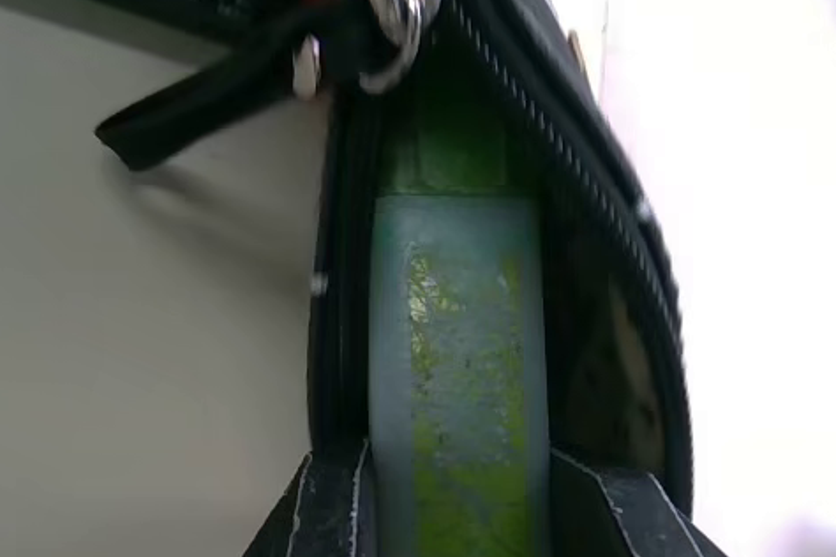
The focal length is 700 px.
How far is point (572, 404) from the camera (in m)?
0.100
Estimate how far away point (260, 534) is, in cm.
6.9
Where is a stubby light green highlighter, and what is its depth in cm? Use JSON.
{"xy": [455, 328], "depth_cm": 9.1}
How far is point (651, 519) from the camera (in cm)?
7.0
